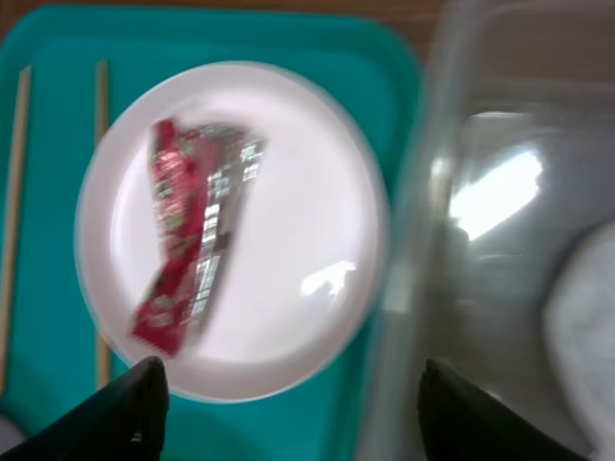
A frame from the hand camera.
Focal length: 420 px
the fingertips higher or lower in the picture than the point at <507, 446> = higher
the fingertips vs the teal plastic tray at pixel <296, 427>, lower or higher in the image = higher
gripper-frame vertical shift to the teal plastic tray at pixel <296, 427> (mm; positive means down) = 125
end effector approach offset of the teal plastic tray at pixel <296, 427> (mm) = 92
